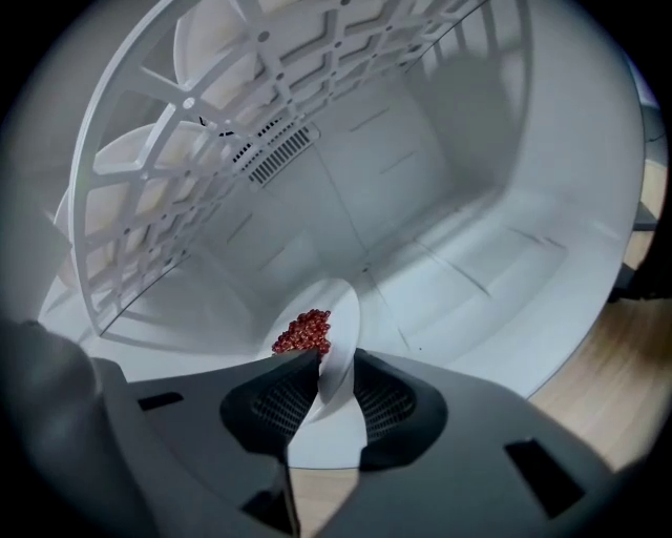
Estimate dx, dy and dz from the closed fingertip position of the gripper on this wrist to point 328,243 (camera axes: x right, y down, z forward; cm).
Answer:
(-0.3, -9.0, 9.8)

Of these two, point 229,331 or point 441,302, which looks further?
point 229,331

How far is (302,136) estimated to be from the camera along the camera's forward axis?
0.463 feet

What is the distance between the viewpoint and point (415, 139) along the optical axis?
14.5 cm

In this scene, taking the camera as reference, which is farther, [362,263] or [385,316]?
[362,263]

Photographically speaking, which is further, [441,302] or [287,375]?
[441,302]

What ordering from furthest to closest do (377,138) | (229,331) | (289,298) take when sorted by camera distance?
(289,298)
(229,331)
(377,138)

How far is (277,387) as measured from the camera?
2.50 inches

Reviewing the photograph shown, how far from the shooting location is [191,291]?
0.15 m

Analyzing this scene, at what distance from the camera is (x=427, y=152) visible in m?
0.15

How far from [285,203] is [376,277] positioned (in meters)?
0.14

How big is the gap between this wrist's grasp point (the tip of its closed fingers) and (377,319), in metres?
0.05

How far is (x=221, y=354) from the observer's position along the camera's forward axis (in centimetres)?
15.3

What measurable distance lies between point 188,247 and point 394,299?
0.825 feet

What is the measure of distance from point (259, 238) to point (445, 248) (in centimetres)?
21.2

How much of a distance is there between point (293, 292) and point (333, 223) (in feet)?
0.39

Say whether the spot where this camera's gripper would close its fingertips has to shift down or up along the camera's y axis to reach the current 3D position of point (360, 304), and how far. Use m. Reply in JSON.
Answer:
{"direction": "up", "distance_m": 0.022}

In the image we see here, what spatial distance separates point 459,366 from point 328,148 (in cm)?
22.0

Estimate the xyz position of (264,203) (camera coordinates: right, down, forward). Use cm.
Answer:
(-8.7, -8.3, 17.4)

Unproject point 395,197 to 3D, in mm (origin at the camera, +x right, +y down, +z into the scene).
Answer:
(74, -93, 179)

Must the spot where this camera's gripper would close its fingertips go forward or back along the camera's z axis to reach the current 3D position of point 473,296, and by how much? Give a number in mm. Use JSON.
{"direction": "back", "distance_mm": 19}

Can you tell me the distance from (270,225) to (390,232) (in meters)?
0.15

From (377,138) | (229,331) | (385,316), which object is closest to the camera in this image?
(385,316)

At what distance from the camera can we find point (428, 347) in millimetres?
86

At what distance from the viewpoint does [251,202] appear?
0.17 m

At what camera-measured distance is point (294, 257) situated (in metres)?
0.21

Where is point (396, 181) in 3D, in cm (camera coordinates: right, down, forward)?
(7.3, -10.9, 17.0)
